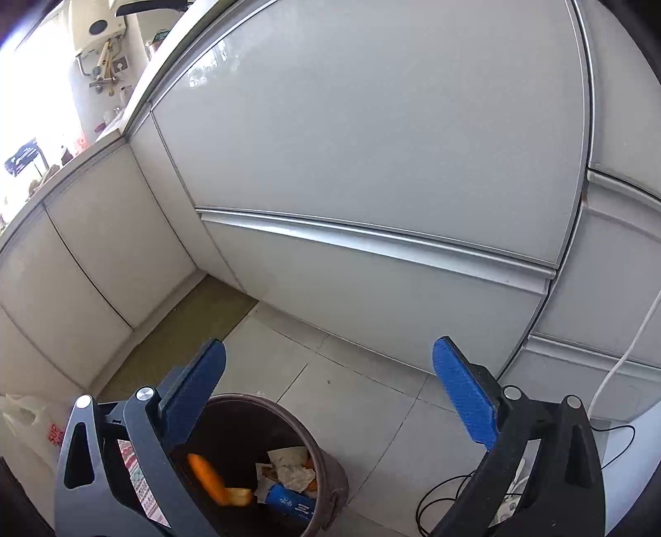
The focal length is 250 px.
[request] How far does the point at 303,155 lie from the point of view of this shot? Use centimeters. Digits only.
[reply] 27.7
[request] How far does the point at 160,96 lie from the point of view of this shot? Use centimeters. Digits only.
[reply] 34.4
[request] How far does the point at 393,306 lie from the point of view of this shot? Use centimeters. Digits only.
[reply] 37.2
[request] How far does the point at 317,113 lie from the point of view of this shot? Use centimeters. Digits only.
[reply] 22.6
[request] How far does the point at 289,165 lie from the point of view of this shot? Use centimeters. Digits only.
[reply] 30.1
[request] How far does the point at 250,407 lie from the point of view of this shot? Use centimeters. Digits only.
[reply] 30.6
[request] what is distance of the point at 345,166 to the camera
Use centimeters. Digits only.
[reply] 25.6
